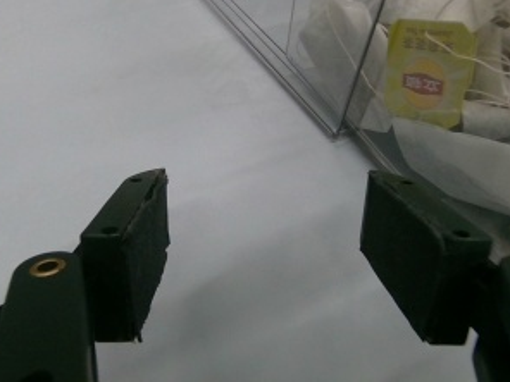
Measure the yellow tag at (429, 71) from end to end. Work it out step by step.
Physical size ≈ 3.0 cm
Endpoints: (425, 119), (434, 21)
Apparent size = √((434 − 425)² + (119 − 21)²) = 98 px
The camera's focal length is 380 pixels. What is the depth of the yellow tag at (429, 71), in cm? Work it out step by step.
Distance from the camera = focal length × physical size ÷ apparent size = 380 × 3.0 ÷ 98 = 11.6 cm
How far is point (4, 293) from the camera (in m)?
0.120
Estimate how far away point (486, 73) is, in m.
0.106
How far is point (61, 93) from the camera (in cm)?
17.9
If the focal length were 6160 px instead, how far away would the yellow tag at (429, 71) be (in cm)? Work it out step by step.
Distance from the camera = focal length × physical size ÷ apparent size = 6160 × 3.0 ÷ 98 = 188.6 cm
